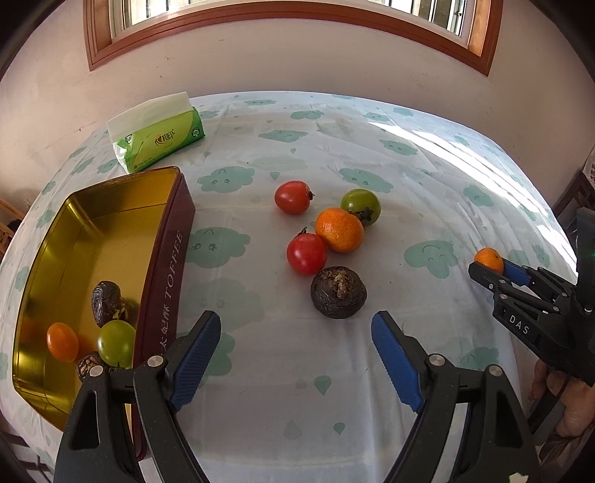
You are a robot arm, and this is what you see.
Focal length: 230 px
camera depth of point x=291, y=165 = 26.4 cm.
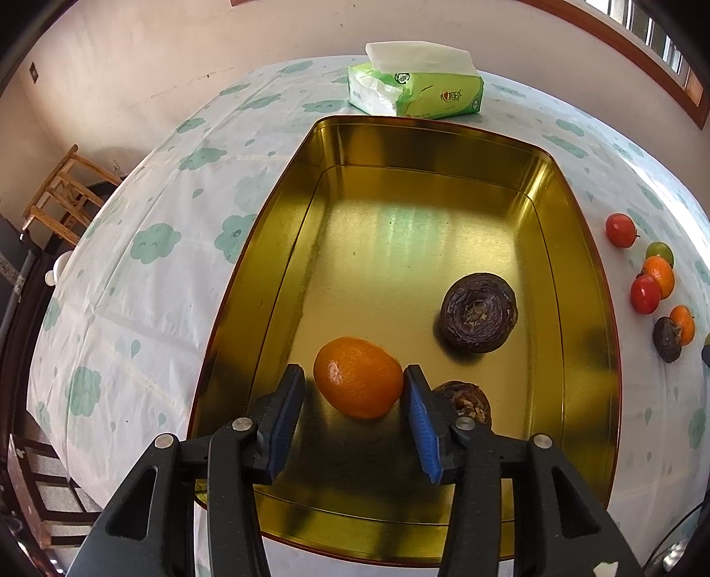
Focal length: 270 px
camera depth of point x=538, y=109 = 27.7 cm.
